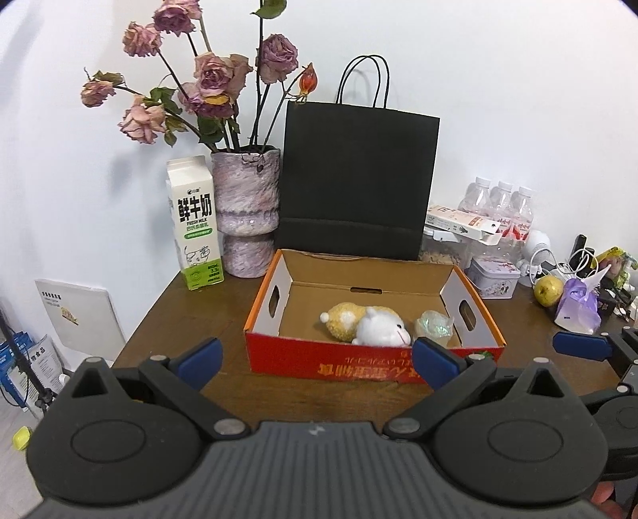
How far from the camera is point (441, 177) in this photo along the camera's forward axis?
0.572 metres

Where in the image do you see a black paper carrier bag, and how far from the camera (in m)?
(359, 179), 0.474 m

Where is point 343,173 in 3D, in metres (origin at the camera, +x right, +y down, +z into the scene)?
(0.044, -0.153, 0.471)

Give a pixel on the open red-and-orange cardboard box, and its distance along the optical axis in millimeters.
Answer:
(359, 365), 336 millimeters

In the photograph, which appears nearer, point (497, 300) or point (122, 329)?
point (497, 300)

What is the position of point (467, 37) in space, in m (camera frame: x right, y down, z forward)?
(0.310, -0.471, 0.417)

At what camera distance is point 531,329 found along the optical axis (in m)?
0.448

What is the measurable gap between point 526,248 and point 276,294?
1.896 feet

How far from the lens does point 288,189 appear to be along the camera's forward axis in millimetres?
487

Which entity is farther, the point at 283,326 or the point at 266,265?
the point at 266,265

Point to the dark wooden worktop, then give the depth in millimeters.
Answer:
(191, 319), 445 millimeters

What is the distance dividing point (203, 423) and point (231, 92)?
40.2 cm

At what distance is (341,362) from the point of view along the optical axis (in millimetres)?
334

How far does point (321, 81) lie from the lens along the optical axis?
49.2 cm

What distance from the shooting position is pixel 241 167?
45.3 cm

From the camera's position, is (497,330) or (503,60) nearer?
(497,330)

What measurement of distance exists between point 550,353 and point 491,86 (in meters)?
0.541

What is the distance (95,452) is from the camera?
3.9 centimetres

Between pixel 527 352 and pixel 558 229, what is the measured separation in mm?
430

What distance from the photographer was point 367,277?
53.5cm
